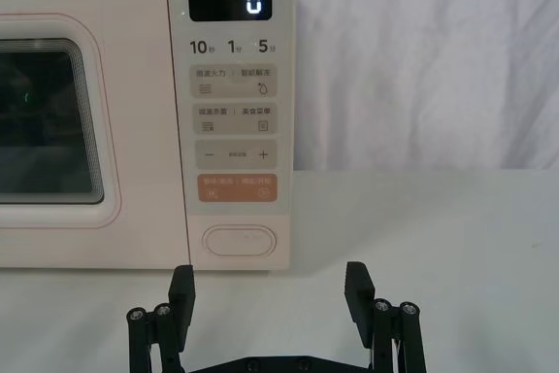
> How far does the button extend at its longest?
5.7 centimetres
